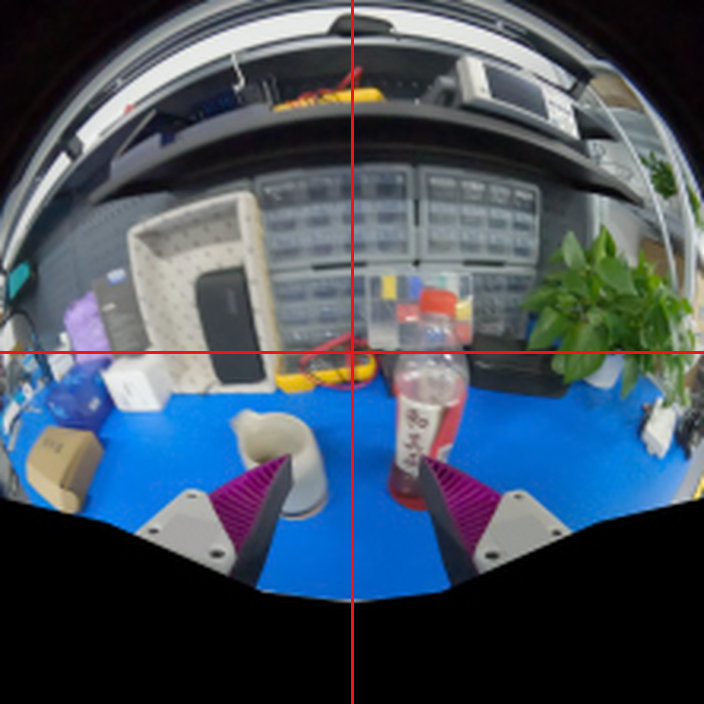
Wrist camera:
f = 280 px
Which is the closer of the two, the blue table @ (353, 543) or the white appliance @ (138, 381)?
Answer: Should be the blue table.
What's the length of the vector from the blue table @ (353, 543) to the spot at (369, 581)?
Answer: Roughly 51 millimeters in a straight line.
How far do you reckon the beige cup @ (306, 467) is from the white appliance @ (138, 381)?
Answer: 410 millimeters or so.
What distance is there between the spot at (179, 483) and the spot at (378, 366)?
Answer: Somewhere around 397 millimeters.
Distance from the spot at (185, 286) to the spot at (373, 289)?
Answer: Roughly 363 millimeters.
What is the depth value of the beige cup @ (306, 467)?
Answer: Around 242 millimeters.
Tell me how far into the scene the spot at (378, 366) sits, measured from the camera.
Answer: 513 millimeters.
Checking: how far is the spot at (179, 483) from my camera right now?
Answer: Approximately 302 millimeters.
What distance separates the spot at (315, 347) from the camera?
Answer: It's roughly 545 millimeters from the lens.
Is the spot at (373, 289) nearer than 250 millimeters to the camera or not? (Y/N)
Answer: N
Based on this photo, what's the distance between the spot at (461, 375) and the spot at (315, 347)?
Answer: Approximately 377 millimeters.
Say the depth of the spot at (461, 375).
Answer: 204 millimeters from the camera.
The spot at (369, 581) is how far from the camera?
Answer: Approximately 200 millimeters.
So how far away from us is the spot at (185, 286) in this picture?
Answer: 462 millimeters, roughly.
